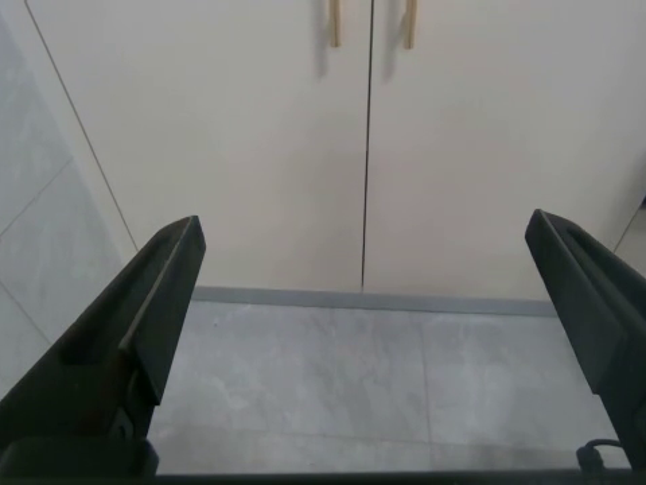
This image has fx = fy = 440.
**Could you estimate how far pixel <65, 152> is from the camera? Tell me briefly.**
Pixel <65, 152> has a depth from the camera of 62.6 centimeters.

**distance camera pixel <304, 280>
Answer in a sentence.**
The distance between the camera and pixel <304, 280> comes out to 78.6 centimeters.

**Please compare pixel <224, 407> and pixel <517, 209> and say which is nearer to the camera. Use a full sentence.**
In this photo, of pixel <224, 407> and pixel <517, 209>, the one closer to the camera is pixel <517, 209>.

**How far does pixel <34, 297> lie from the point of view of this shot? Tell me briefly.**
The distance between the lens and pixel <34, 297> is 58.0 centimeters.

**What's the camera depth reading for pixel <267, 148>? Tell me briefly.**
The z-distance from the camera to pixel <267, 148> is 60.8 centimeters.

